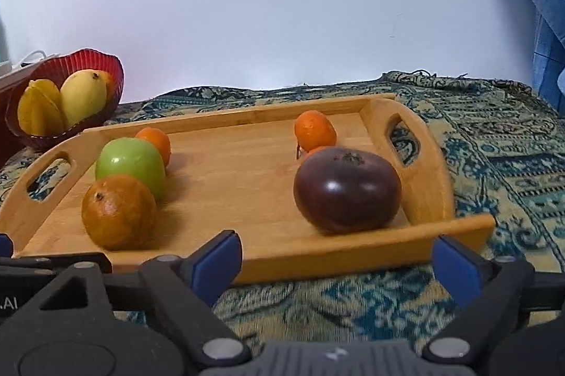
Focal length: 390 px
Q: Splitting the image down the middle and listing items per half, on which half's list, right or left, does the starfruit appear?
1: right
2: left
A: 2
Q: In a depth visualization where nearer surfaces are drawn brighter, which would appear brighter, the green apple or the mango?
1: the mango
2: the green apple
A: 2
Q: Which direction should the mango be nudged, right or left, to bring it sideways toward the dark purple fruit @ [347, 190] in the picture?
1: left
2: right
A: 2
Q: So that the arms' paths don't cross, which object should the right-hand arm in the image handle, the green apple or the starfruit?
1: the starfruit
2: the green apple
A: 2
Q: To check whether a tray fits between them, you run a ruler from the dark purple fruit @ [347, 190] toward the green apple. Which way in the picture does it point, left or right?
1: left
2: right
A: 1
